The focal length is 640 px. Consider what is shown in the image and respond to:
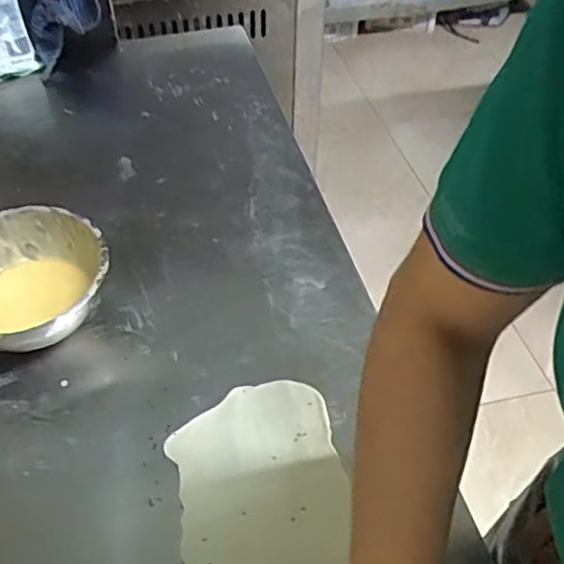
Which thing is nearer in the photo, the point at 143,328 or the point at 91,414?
the point at 91,414

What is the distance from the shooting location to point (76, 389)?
0.574 m

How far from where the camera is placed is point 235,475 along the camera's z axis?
0.512m

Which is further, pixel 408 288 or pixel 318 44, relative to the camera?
pixel 318 44

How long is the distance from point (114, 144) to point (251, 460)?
0.478 m

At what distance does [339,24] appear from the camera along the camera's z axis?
7.943 ft

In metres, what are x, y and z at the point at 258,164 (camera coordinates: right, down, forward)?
(-0.031, -0.144, 0.812)

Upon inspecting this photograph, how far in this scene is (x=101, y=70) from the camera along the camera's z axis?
0.923 metres

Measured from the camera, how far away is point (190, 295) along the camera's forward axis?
0.651 m

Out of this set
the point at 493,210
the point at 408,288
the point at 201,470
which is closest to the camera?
the point at 493,210

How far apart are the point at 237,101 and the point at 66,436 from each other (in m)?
0.546

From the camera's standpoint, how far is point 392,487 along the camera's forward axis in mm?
361

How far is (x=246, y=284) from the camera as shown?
0.661m

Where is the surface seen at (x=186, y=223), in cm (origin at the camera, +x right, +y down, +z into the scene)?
(-11.0, -6.6, 73.6)

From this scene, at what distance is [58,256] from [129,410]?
0.200 metres

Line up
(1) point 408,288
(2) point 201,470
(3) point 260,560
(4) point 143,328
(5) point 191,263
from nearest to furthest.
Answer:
(1) point 408,288
(3) point 260,560
(2) point 201,470
(4) point 143,328
(5) point 191,263

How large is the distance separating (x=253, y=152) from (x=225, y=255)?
186 mm

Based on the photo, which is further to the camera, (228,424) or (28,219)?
(28,219)

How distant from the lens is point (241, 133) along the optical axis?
841mm

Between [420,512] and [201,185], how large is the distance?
0.519 meters

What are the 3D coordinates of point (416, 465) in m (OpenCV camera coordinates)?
(0.076, 0.104, 0.360)

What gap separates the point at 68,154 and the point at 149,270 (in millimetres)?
269

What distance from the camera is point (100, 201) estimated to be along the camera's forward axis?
751 millimetres
